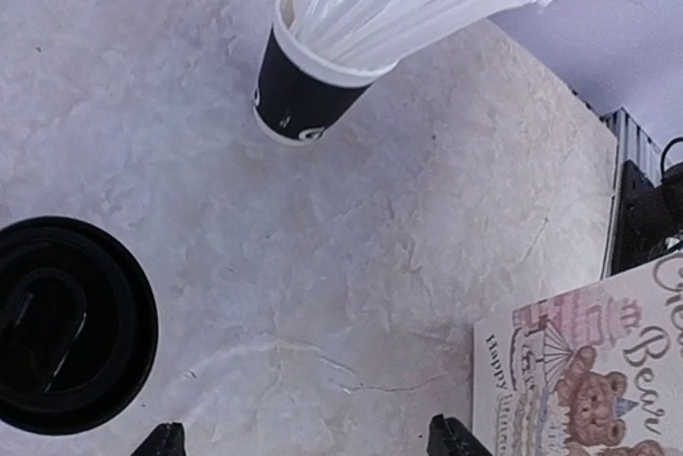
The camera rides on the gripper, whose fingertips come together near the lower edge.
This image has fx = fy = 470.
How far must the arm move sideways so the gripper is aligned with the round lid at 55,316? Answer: left 92 millimeters
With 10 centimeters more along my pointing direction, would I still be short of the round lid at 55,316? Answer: no
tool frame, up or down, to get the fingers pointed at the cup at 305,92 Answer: up
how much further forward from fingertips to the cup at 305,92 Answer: about 238 millimeters
